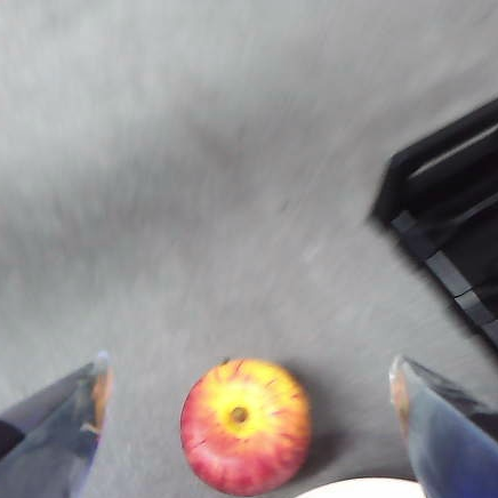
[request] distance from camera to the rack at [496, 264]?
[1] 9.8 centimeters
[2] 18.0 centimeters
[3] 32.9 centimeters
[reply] [3]
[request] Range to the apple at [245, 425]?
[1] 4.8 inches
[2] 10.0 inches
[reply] [2]
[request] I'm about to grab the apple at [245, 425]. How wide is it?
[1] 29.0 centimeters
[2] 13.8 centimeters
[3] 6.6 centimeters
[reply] [3]
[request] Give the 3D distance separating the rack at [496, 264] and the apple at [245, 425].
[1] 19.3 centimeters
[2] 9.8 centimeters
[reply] [1]
